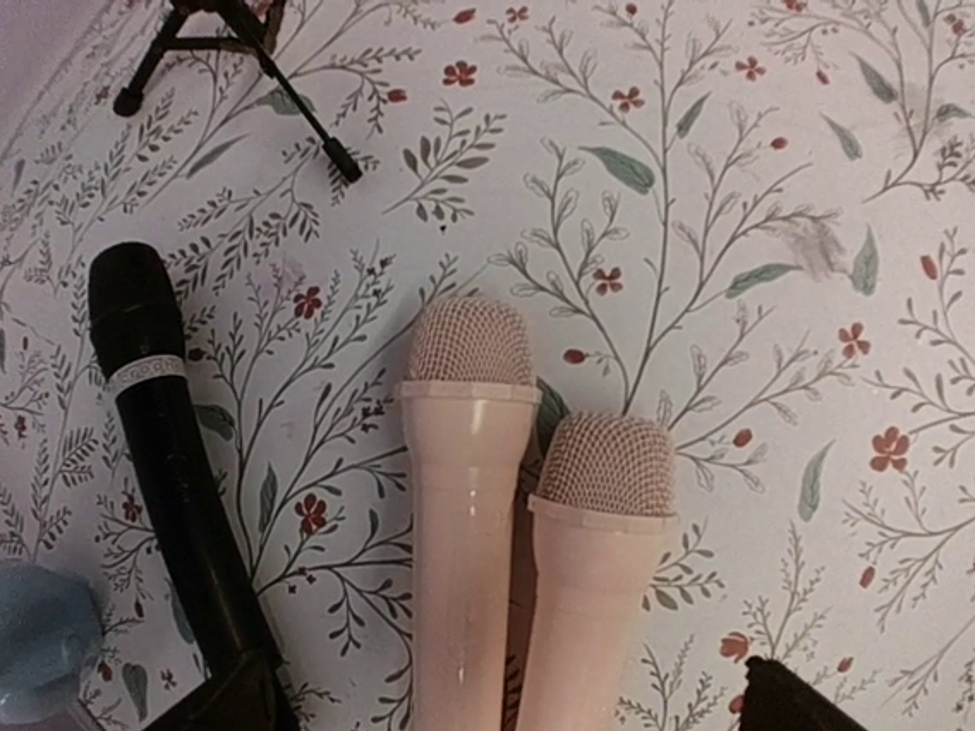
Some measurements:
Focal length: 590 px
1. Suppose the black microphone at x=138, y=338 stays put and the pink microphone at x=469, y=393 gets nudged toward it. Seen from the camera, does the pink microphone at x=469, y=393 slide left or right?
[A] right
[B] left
B
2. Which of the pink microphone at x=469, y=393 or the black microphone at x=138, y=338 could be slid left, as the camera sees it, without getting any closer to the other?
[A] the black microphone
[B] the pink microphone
A
